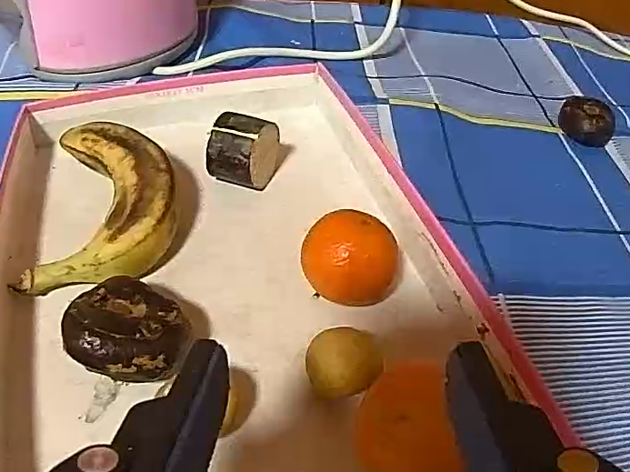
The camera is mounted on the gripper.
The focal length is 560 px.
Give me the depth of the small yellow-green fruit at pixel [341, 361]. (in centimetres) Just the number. 18.7
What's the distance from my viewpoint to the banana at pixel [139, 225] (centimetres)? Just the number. 22.9
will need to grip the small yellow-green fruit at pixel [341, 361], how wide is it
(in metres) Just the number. 0.027
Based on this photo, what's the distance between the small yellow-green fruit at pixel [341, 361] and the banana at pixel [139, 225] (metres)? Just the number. 0.105
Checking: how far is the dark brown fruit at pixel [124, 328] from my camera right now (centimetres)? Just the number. 17.7
